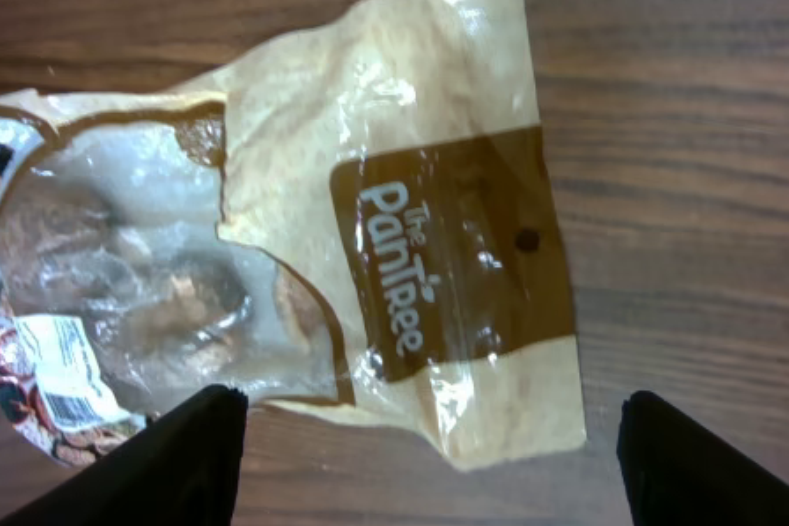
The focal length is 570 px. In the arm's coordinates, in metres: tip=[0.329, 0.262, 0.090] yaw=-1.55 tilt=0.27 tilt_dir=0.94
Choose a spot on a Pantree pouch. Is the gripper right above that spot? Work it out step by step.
Pantree pouch: pixel (365, 301)
Going straight down, the gripper lands at: (491, 260)
Gap right in the image ≈ -0.034 m
Gap up in the image ≈ -0.010 m
Image right, in the arm's axes = (cos(yaw), sin(yaw)) = (cos(-1.55), sin(-1.55)) = (0.021, -1.000)
Image up, in the arm's axes = (-sin(yaw), cos(yaw)) = (1.000, 0.021)
Move = gap right * image right + gap up * image up = -0.034 * (0.021, -1.000) + (-0.010) * (1.000, 0.021) = (-0.011, 0.034) m
Target = tip + move = (0.329, 0.262) + (-0.011, 0.034) = (0.318, 0.296) m
Length of the move = sqrt((-0.011)^2 + 0.034^2) = 0.036 m
Lined up (within 0.02 m)? 0.036 >= 0.02, so no
